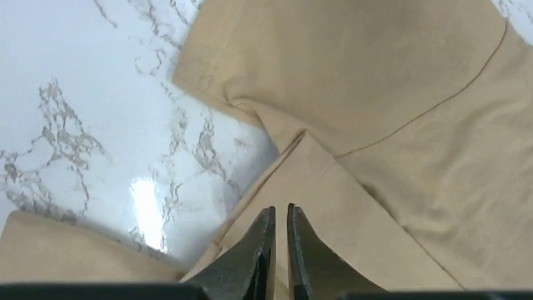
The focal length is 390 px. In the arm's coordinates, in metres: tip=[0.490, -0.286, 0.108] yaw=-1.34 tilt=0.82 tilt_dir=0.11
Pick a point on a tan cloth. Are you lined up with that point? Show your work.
Tan cloth: pixel (435, 147)
Going straight down, the gripper lands at: (263, 189)
Error right in the picture ≈ 0.111 m
Error up in the picture ≈ 0.025 m
Picture right, in the arm's axes = (cos(yaw), sin(yaw)) = (cos(-1.34), sin(-1.34)) = (0.229, -0.973)
Picture up, in the arm's axes = (-sin(yaw), cos(yaw)) = (0.973, 0.229)
Move = error right * picture right + error up * picture up = 0.111 * (0.229, -0.973) + 0.025 * (0.973, 0.229) = (0.050, -0.102) m
Target = tip + move = (0.490, -0.286) + (0.050, -0.102) = (0.540, -0.388) m
Distance to move = sqrt(0.050^2 + (-0.102)^2) = 0.114 m
Lined up (within 0.02 m)? 0.114 >= 0.02, so no
